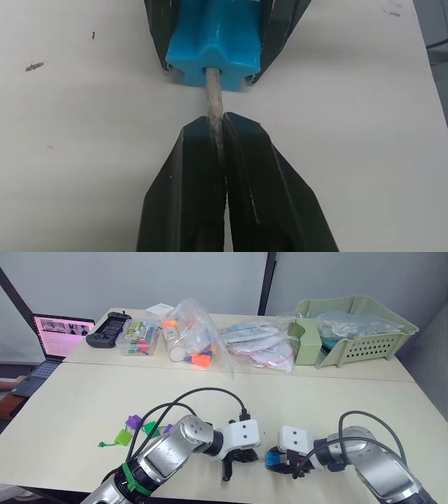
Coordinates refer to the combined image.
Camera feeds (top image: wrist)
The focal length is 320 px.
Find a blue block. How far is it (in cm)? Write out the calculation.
Location: (215, 32)
Endpoints: (175, 27), (259, 39)
Size in pixels = √((259 − 175)² + (39 − 27)²) = 85 px
Real size ≈ 2.8 cm
Distance = focal length × real size / size in pixels = 320 × 2.8 / 85 = 10.5 cm
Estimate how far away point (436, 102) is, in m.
0.113
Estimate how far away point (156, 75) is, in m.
0.120
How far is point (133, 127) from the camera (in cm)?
11.0
